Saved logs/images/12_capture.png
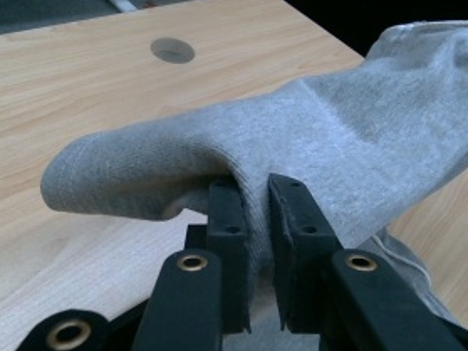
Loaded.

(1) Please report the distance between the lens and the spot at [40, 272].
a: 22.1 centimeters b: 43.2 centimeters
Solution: a
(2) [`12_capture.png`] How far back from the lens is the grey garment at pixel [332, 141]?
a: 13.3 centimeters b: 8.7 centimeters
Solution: a
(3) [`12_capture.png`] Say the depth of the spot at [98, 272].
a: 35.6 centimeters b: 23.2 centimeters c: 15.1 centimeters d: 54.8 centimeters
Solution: b
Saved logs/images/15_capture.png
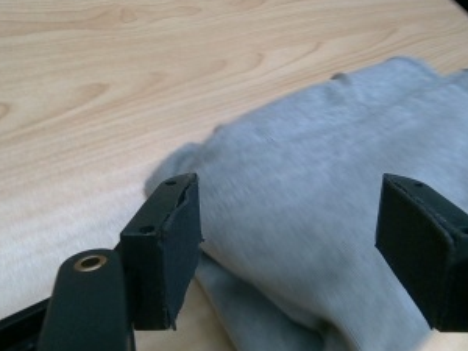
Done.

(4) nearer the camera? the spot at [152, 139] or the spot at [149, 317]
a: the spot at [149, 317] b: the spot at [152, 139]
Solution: a
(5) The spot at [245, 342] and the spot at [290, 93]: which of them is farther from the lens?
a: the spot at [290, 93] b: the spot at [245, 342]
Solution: a
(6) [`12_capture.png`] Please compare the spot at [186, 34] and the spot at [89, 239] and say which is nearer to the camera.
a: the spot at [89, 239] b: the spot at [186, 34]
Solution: a
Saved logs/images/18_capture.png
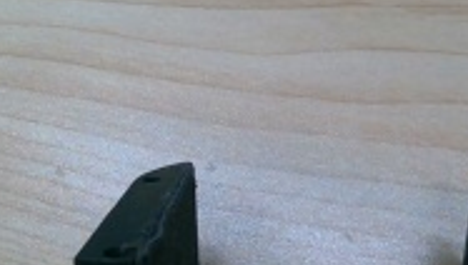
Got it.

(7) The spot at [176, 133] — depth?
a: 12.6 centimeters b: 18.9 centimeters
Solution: a
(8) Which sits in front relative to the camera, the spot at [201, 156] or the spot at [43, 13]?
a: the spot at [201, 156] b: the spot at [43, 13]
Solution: a
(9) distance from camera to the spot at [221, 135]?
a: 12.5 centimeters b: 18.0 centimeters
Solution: a
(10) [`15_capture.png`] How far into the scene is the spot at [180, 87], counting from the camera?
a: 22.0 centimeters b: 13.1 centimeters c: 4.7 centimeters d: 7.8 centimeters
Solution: a
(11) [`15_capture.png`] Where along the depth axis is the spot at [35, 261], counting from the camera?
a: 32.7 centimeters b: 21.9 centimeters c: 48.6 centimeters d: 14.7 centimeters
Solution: d
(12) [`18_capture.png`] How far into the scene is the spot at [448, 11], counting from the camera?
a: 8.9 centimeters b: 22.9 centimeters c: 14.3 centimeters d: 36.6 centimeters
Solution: c
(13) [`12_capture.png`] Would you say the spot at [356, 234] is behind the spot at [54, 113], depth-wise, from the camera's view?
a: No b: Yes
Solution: a
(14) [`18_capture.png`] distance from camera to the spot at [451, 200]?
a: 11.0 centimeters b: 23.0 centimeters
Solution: a
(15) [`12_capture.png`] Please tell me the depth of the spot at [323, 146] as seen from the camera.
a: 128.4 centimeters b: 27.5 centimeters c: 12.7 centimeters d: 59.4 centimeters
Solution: c
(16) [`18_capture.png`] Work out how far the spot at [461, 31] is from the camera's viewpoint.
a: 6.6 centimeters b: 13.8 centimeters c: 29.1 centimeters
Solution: b
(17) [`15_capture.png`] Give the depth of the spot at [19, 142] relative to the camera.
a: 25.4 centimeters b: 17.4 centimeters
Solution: b
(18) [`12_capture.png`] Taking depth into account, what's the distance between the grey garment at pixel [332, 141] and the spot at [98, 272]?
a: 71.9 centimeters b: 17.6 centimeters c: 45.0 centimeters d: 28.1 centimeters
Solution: b
